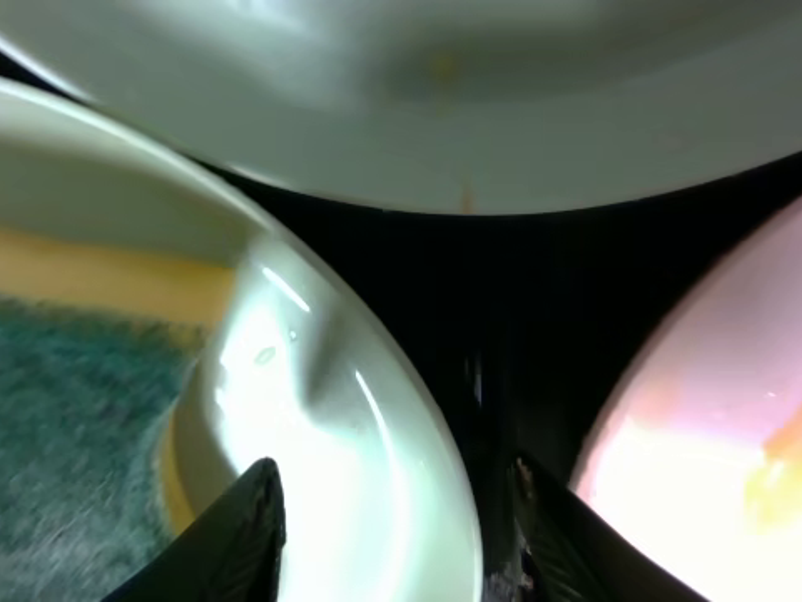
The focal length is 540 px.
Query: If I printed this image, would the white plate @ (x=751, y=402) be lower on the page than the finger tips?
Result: No.
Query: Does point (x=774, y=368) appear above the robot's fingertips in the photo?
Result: Yes.
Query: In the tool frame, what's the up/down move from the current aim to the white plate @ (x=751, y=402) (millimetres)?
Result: Move 15 mm up.
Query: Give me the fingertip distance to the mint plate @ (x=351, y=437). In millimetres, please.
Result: 18 mm away.
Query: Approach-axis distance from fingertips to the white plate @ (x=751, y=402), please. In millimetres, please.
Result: 7 mm.
